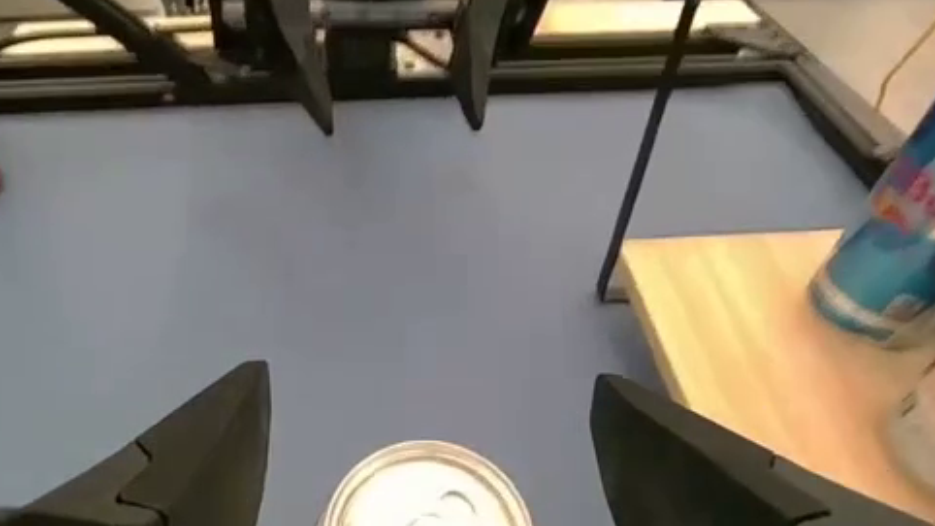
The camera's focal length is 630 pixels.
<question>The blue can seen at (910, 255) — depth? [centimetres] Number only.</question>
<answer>26.0</answer>
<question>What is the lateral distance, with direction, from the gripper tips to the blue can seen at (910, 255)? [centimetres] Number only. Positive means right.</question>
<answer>21.0</answer>
